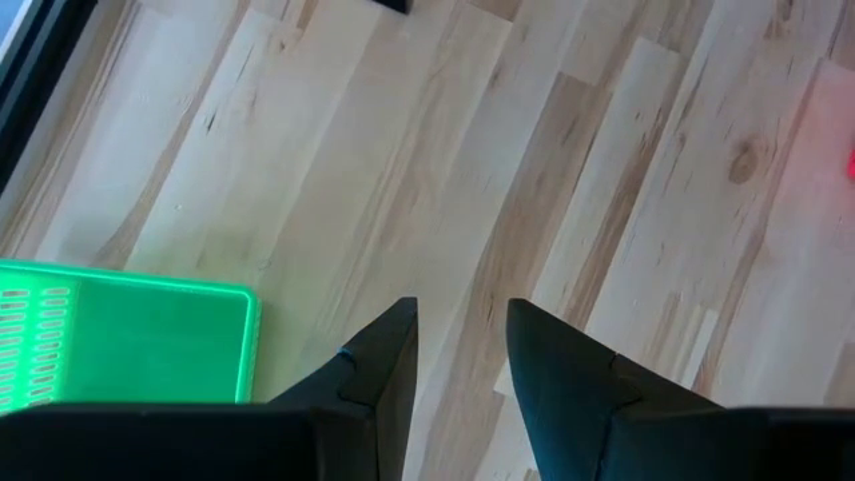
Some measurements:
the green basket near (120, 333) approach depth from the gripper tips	156 mm.
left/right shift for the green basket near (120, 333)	Left by 222 mm.
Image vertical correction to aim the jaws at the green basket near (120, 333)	Down.
